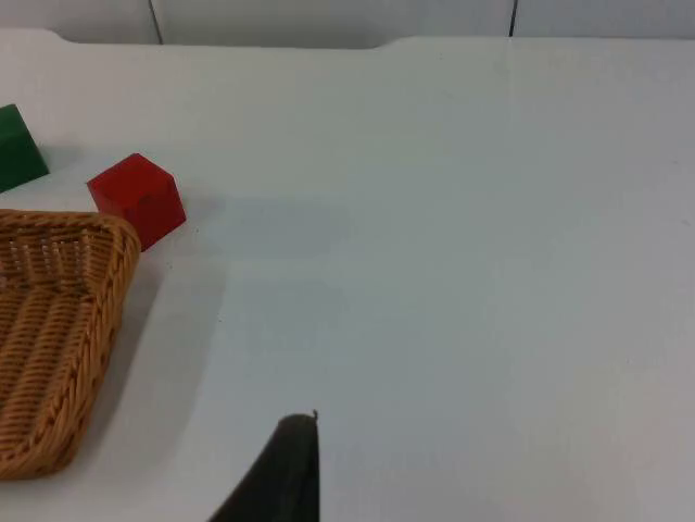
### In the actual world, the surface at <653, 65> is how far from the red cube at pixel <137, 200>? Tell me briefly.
roughly 52.2 centimeters

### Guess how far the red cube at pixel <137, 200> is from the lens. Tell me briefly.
Somewhere near 50.7 centimeters.

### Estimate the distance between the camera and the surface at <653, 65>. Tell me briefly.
Estimated at 67.5 centimeters.

